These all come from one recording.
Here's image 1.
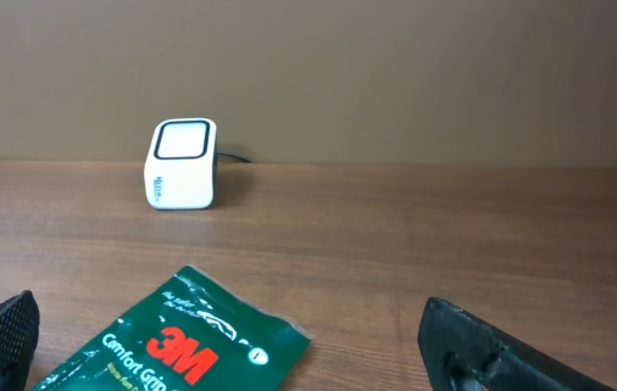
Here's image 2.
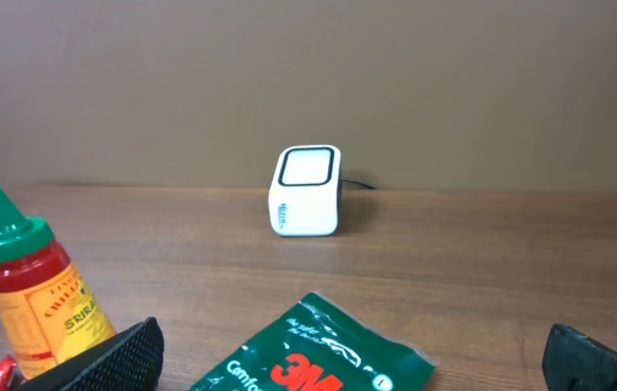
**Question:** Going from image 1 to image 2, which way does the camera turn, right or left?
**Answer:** left

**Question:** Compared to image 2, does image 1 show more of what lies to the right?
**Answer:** yes

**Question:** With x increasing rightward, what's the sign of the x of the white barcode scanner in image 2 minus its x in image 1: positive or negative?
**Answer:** positive

